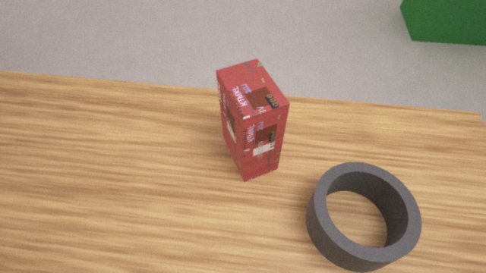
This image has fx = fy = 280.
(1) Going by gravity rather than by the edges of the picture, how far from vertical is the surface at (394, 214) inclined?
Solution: approximately 0°
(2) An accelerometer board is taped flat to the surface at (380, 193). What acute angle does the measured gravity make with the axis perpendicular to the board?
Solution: approximately 90°
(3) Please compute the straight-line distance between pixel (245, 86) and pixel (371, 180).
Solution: approximately 167 millimeters
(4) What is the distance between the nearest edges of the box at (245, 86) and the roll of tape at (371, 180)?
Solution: approximately 52 millimeters
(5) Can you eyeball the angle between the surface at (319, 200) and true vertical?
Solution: approximately 90°
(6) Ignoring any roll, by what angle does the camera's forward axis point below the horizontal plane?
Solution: approximately 54°
